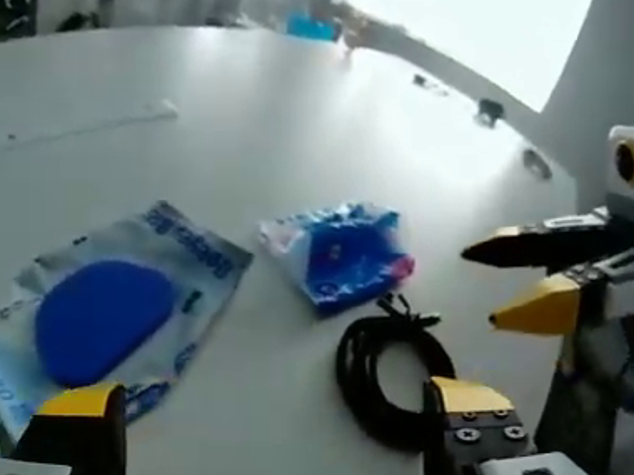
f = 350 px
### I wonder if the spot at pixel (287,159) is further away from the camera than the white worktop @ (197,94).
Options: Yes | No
No

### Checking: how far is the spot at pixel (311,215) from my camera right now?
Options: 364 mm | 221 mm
364 mm

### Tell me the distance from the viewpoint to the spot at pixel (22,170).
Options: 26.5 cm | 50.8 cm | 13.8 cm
26.5 cm

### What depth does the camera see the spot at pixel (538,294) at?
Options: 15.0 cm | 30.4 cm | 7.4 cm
15.0 cm

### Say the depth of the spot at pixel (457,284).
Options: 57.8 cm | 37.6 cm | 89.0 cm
37.6 cm

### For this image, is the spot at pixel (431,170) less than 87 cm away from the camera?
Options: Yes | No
Yes

